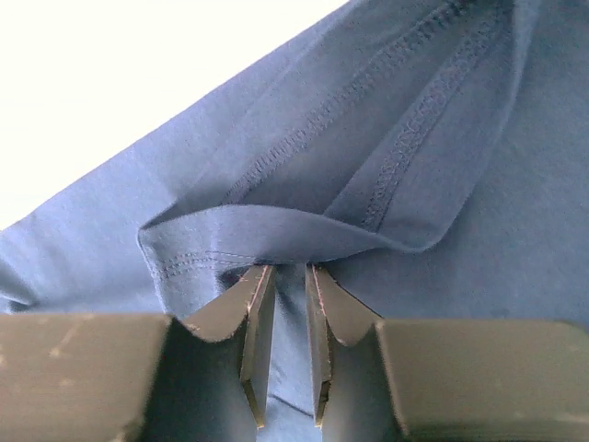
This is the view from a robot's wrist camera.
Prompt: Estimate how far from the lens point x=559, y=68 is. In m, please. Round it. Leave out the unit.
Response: 0.09

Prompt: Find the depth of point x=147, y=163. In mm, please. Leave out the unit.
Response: 182

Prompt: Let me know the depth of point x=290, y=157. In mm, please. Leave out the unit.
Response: 139

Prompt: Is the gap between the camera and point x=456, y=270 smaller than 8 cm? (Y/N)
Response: N

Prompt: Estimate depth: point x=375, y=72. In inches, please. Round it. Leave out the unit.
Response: 5

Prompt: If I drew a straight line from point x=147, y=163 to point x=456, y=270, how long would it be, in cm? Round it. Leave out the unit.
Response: 15

